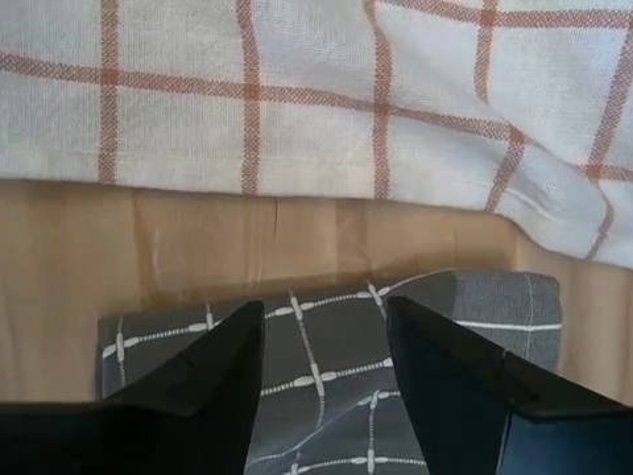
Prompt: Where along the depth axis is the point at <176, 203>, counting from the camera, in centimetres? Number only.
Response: 18.0

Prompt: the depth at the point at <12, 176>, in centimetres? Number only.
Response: 16.8

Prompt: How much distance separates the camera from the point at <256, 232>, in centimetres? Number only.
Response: 18.7

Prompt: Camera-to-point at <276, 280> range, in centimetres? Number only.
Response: 19.0

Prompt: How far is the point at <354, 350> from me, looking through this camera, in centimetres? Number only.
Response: 16.5

